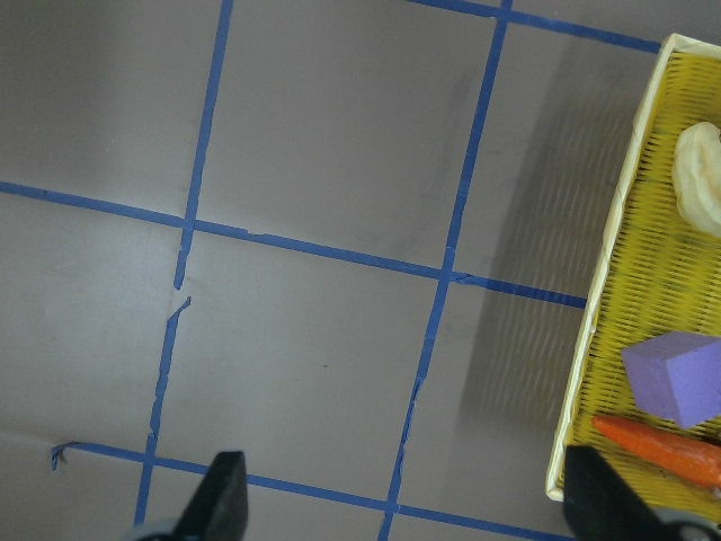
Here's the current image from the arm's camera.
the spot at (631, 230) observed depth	0.472 m.
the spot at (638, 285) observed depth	0.477 m.
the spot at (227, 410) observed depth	0.504 m.
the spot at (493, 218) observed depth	0.478 m.
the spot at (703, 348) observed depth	0.423 m.
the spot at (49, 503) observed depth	0.519 m.
